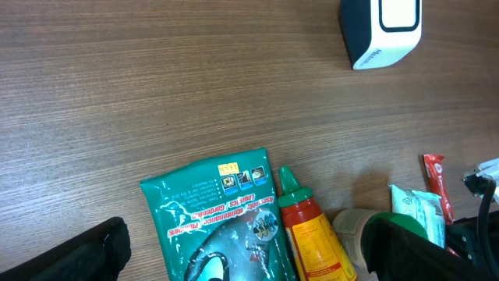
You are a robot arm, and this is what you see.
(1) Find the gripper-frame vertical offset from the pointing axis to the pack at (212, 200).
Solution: It's 9.8 cm down.
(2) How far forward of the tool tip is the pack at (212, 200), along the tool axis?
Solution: 13.8 cm from the fingertips.
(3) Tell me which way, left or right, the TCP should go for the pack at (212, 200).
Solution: Pretty sure it's left.
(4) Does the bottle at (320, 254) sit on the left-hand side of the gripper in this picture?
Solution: No
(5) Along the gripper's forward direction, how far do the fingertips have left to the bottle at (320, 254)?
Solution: 10.8 cm in the pointing direction.
